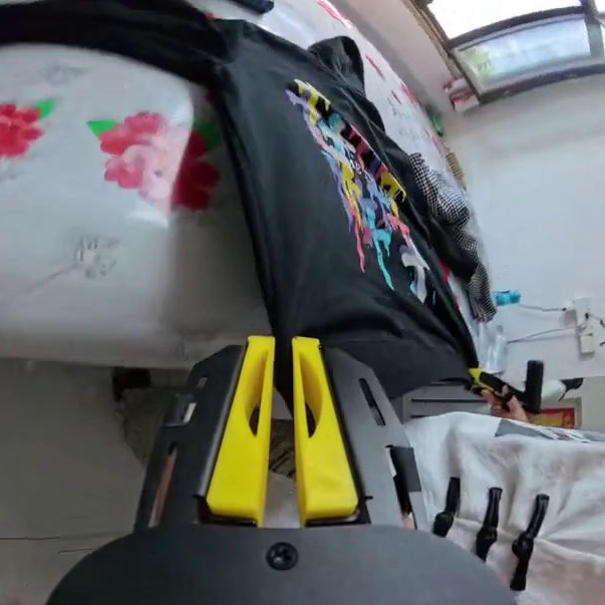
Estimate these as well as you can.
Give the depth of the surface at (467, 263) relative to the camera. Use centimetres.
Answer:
The depth is 105.7 centimetres.
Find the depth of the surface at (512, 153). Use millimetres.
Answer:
Approximately 1575 millimetres.
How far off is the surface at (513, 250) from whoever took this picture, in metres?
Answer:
It's roughly 1.579 metres from the lens.
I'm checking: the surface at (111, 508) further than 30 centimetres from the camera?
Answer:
Yes.
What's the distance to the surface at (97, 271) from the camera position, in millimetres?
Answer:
185 millimetres, roughly.
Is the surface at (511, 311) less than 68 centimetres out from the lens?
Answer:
No.
